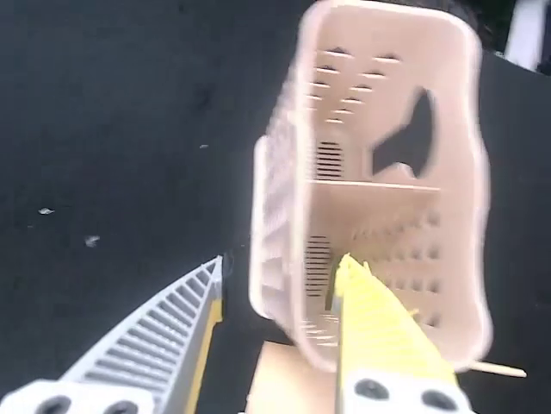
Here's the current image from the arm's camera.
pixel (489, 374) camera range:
31.1 cm
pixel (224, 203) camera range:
29.8 cm
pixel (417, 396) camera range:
7.3 cm
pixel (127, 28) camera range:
30.8 cm
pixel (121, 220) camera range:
28.5 cm
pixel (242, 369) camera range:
28.2 cm
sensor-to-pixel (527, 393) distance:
31.4 cm
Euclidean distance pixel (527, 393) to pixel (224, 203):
28.8 cm
